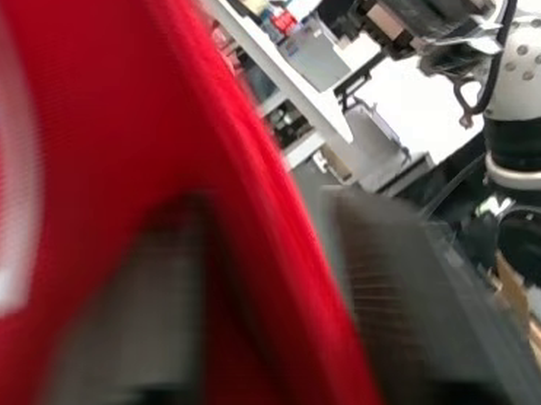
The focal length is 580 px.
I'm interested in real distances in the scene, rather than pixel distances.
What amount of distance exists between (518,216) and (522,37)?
12.4 cm

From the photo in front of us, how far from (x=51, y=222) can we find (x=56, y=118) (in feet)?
0.060

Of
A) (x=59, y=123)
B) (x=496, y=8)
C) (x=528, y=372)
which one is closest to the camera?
(x=528, y=372)

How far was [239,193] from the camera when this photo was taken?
2.92 inches

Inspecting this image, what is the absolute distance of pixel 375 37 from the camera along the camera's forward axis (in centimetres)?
28.1

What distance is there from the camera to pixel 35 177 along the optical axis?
3.87 inches

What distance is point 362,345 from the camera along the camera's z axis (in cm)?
7.1

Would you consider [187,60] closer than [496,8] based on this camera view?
Yes

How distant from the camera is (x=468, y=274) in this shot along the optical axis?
0.227ft

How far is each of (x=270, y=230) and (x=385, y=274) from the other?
0.015 meters

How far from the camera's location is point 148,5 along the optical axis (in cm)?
7.5

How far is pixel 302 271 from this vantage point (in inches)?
2.84

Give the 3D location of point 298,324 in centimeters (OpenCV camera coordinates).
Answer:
(0.3, 1.5, 7.2)

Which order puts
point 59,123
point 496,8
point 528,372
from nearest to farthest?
1. point 528,372
2. point 59,123
3. point 496,8

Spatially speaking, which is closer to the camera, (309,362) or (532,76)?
(309,362)

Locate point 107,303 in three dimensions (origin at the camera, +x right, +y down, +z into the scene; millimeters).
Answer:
(-19, 12, 65)

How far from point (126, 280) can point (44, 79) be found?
0.154 ft

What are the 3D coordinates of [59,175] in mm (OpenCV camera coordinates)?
(-37, -5, 98)

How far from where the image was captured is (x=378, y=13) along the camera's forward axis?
10.40 inches

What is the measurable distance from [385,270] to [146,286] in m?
0.028

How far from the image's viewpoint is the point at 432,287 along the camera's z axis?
0.067 metres

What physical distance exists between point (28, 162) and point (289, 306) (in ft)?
0.181
